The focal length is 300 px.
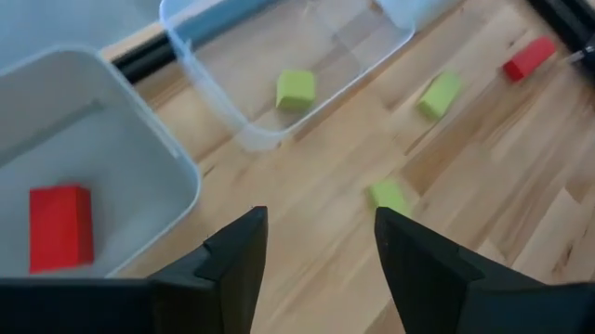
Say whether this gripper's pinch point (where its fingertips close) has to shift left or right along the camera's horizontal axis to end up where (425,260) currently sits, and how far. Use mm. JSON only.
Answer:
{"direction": "right", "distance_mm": 21}

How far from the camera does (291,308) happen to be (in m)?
0.265

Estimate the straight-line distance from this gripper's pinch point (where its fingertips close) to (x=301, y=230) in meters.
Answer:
0.178

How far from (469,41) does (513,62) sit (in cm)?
6.4

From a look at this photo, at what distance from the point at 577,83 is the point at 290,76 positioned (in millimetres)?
441

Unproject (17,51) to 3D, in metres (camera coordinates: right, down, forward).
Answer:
(-0.244, -0.102, 0.259)

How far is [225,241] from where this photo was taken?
0.248 feet

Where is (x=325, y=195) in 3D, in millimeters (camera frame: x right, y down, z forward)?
(26, 25, 297)

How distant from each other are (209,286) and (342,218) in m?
0.250

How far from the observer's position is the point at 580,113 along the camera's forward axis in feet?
1.384

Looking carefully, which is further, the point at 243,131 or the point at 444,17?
the point at 444,17

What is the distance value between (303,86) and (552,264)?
0.356 metres

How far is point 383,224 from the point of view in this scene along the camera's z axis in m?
0.099

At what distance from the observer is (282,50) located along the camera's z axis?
1.058 ft

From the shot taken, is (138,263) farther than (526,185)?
No

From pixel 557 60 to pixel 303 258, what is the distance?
47.1cm

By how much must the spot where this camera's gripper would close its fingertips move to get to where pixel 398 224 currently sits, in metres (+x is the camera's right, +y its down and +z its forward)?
(0.020, -0.003, -0.019)

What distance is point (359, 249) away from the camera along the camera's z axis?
0.964 ft

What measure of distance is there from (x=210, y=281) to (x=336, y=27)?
35.1cm

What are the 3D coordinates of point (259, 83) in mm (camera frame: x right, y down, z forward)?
(-40, -88, 306)

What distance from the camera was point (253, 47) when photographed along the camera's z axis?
1.032ft

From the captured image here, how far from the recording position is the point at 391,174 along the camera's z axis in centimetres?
32.2

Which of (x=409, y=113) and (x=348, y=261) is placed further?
(x=409, y=113)

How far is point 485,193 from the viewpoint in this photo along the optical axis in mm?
349

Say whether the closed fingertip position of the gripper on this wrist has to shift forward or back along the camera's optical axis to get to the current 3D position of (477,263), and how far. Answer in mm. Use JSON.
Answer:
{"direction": "back", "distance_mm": 43}

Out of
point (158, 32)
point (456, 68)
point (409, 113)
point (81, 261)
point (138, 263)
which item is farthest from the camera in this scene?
point (456, 68)

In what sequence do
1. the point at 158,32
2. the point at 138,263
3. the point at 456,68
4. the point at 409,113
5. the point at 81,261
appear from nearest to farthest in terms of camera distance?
the point at 81,261 < the point at 138,263 < the point at 158,32 < the point at 409,113 < the point at 456,68
